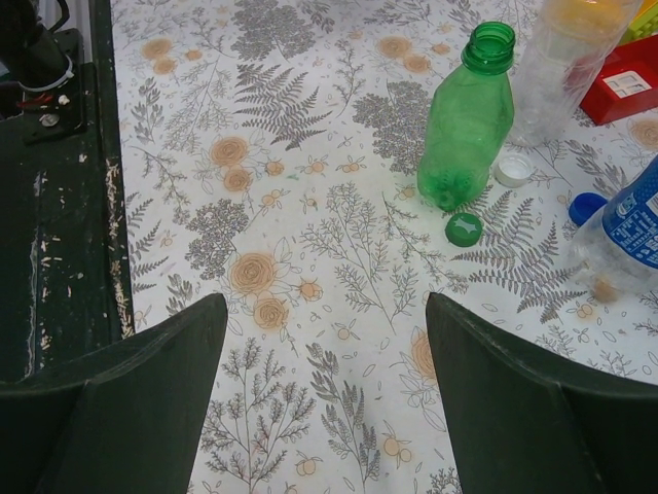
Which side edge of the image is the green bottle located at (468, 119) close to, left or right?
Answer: right
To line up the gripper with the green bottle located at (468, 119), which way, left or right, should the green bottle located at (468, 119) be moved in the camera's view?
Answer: left
